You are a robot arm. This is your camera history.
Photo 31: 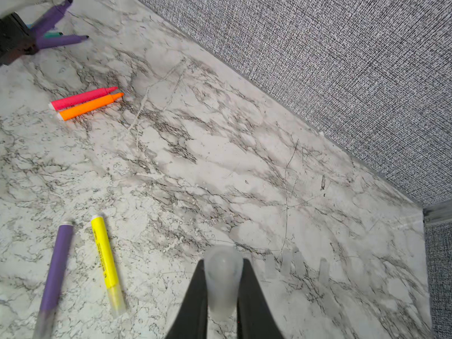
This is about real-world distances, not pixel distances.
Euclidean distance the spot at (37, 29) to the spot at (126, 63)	185 mm
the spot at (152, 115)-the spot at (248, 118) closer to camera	the spot at (152, 115)
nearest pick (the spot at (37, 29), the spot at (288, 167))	the spot at (37, 29)
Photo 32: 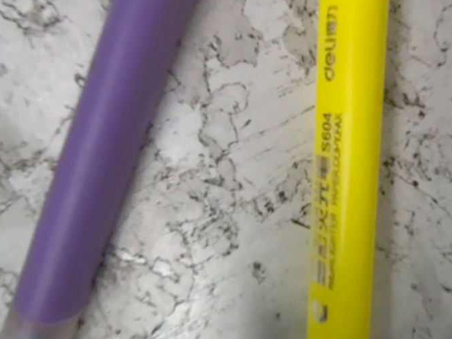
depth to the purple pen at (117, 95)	103 mm
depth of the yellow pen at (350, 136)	92 mm
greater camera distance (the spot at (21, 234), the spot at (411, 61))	the spot at (21, 234)
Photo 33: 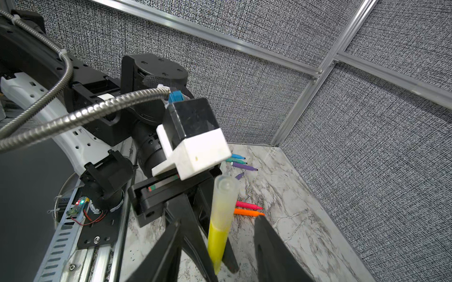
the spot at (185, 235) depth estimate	135 mm
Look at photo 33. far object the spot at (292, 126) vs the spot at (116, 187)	the spot at (292, 126)
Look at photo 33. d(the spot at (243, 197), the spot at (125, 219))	359 mm
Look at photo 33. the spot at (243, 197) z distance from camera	559 mm
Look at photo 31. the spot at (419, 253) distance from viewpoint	462 mm
